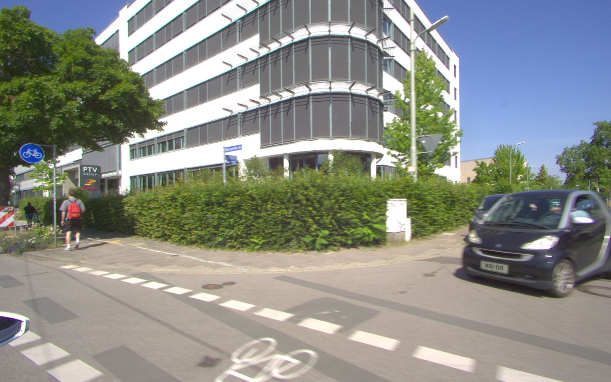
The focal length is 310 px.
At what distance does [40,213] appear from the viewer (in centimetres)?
2042

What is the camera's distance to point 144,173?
3037 cm

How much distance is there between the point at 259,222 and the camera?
8785 millimetres

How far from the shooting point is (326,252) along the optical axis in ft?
27.4

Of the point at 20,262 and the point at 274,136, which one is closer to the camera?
the point at 20,262

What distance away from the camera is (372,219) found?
9.08m

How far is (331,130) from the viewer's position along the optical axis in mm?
17417

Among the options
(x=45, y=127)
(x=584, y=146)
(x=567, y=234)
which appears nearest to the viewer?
(x=567, y=234)

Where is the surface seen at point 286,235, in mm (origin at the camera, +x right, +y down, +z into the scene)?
(-536, 1023, 8644)

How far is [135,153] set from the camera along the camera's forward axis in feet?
114

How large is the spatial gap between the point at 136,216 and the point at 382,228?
9.75 metres

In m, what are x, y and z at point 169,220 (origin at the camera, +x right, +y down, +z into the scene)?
(-4.70, 0.78, 10.72)

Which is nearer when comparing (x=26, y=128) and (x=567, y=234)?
(x=567, y=234)

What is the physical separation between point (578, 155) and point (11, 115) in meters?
89.8

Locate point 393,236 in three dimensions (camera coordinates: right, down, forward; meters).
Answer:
(2.65, 1.15, 9.49)

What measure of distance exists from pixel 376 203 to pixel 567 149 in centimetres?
8397

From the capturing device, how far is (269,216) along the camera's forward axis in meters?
8.75

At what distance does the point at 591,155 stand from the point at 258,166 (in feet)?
274

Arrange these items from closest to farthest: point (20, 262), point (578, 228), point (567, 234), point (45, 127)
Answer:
point (567, 234)
point (578, 228)
point (20, 262)
point (45, 127)

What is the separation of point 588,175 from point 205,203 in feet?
304

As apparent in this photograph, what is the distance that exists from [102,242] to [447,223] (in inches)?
513

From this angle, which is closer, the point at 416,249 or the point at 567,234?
the point at 567,234

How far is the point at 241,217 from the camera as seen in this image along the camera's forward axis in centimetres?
892
